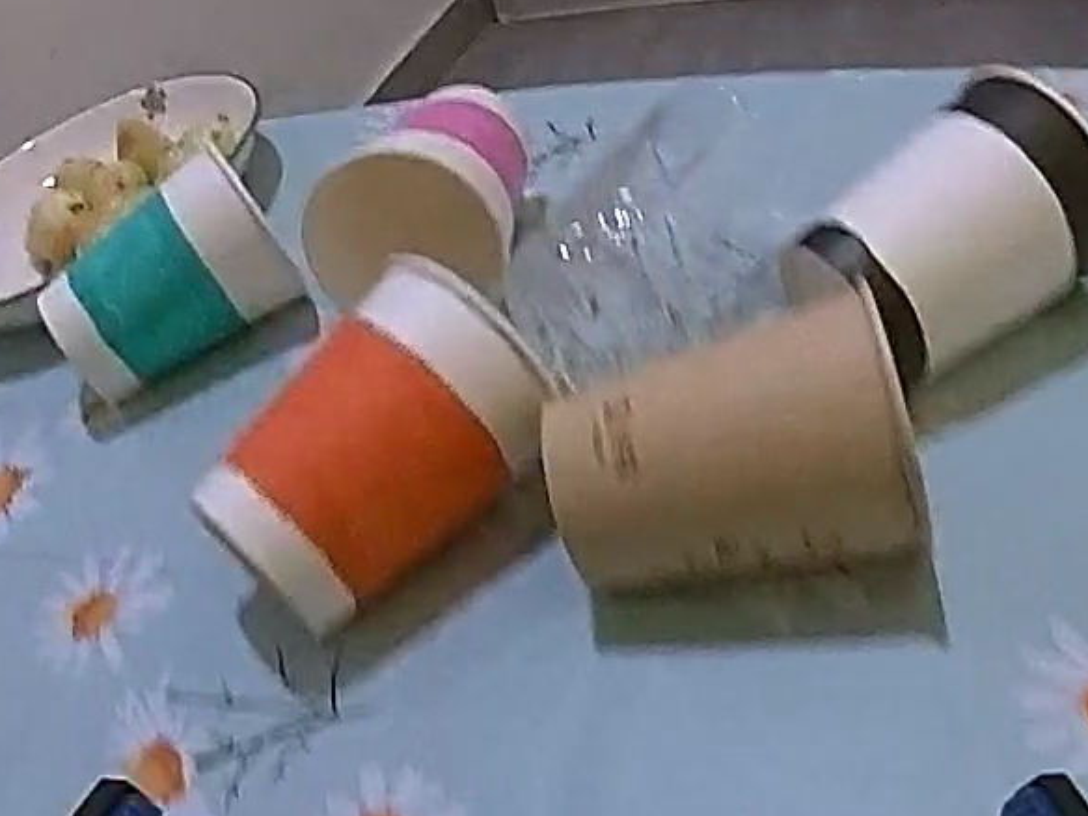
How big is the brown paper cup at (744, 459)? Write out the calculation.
Actual size ≈ 8.7 cm
Opposite edges: (556, 516), (906, 411)
Size in pixels = sqrt((906 - 556)^2 + (516 - 411)^2) = 365 px
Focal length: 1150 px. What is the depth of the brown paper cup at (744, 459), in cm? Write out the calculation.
Distance = focal length * actual size / size in pixels = 1150 * 8.7 / 365 = 27.4 cm
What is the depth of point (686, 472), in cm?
26.9
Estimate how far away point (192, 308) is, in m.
0.41
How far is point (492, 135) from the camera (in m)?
0.41
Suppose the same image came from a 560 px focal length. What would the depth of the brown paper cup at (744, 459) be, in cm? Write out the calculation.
Distance = focal length * actual size / size in pixels = 560 * 8.7 / 365 = 13.3 cm
